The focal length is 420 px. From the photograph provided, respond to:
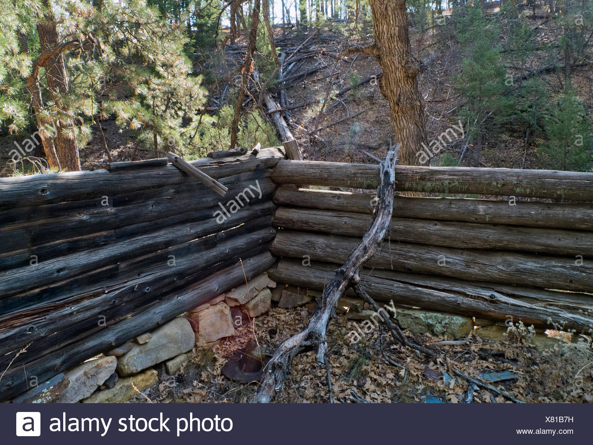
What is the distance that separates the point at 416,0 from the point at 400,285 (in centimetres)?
1349

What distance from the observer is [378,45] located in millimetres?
6448

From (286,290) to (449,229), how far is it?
2.30 m

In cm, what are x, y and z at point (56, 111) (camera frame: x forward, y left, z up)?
(780, 451, 208)

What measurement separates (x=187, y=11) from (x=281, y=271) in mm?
4712

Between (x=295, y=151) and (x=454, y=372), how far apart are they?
346 centimetres

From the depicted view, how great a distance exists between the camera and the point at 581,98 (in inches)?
530

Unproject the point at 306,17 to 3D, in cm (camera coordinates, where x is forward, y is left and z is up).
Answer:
(2075, -50, 1024)

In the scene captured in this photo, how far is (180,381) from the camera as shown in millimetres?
4263

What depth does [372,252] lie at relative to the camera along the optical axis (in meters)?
4.39

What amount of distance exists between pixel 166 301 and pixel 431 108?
1376 centimetres

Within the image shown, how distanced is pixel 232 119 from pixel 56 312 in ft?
23.8

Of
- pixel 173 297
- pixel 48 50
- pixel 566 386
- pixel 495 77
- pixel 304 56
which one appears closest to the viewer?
pixel 566 386

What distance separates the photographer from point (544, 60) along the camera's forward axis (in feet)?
51.0

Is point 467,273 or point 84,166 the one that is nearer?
point 467,273

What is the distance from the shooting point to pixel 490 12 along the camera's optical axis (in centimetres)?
1996

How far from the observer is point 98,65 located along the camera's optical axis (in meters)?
7.89

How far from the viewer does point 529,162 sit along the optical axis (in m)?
12.5

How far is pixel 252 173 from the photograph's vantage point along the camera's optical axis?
17.8 ft

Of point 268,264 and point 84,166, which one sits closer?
point 268,264

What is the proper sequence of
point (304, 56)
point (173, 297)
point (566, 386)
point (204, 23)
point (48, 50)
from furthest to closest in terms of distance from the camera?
1. point (304, 56)
2. point (204, 23)
3. point (48, 50)
4. point (173, 297)
5. point (566, 386)

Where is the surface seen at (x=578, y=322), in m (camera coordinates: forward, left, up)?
(4.22, -2.87, -1.02)

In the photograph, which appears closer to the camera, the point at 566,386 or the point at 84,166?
the point at 566,386
